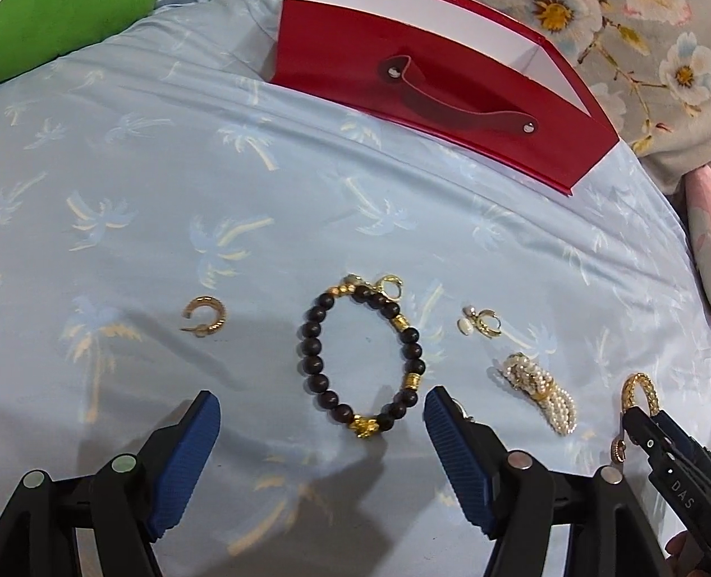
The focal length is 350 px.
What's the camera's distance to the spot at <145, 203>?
Roughly 0.160 metres from the viewpoint.
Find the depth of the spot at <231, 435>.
Looks like 0.118 metres.
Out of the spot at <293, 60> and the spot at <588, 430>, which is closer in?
That would be the spot at <588, 430>.
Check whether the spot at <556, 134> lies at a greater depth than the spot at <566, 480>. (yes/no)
yes
